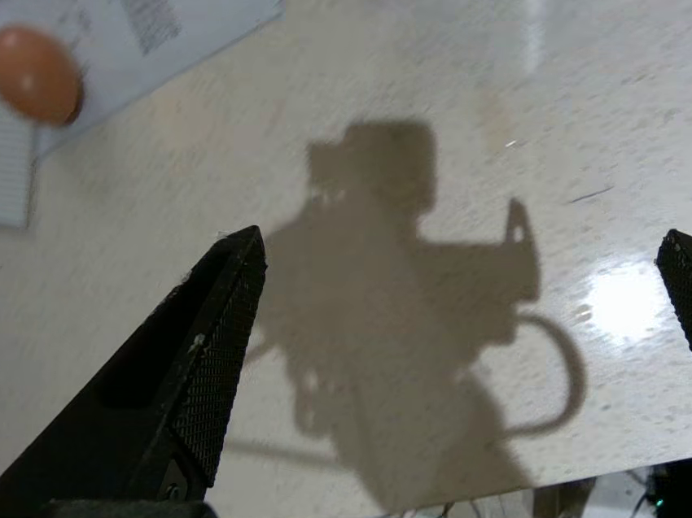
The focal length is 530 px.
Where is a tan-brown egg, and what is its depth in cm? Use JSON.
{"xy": [32, 75], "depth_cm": 30.9}
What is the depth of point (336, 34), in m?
0.311
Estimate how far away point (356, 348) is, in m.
0.315
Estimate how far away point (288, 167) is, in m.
0.319
